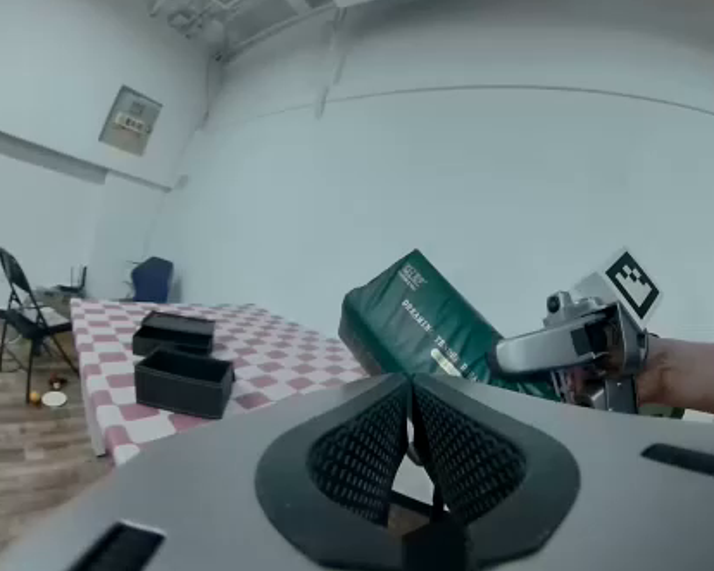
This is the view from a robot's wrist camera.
What's the camera's distance to the spot at pixel column 387, row 228, in m? Answer: approximately 1.2 metres
depth of the spot at pixel column 245, row 142
Answer in m. Answer: approximately 1.8 metres
Tell which is farther away: the packet at column 419, row 316 or the spot at pixel column 290, row 263. Answer: the spot at pixel column 290, row 263
1 metre: is the spot at pixel column 233, row 90 farther than that from the camera? (Y/N) Answer: Y
From the camera, how far is the spot at pixel column 625, row 228, in m? Answer: approximately 0.7 metres
distance from the packet at column 419, row 316 to the spot at pixel column 625, row 228, in m? Answer: approximately 1.1 metres
